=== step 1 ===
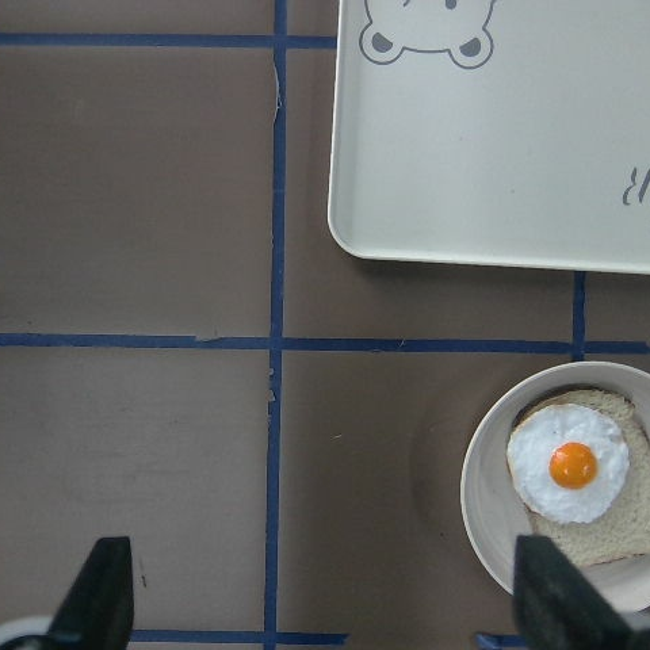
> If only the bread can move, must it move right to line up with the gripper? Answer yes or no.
No
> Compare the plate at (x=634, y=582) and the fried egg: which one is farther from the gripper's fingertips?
The plate
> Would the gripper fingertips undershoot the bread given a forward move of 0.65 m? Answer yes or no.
No
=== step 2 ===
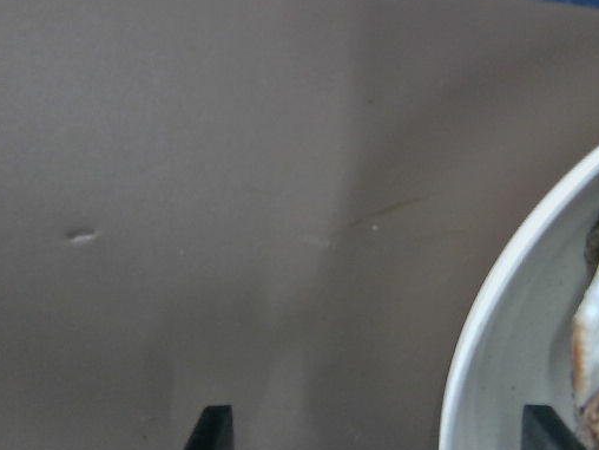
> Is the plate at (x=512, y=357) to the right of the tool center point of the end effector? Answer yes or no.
Yes
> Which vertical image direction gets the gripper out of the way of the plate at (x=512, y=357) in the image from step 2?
Down
